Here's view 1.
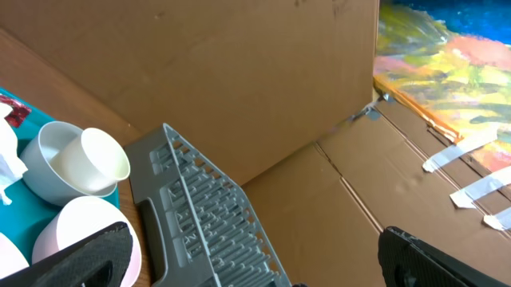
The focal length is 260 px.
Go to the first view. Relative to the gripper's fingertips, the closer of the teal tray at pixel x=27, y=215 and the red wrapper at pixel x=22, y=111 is the teal tray.
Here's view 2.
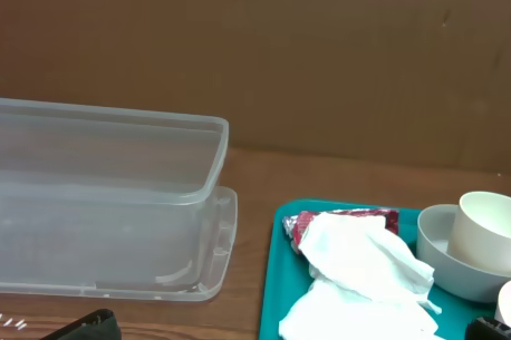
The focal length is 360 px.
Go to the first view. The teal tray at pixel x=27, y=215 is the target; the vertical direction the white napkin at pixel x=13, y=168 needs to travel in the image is down.
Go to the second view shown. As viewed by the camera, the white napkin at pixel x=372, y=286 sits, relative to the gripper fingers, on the right.
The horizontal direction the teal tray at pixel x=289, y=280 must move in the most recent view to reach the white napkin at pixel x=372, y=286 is right.
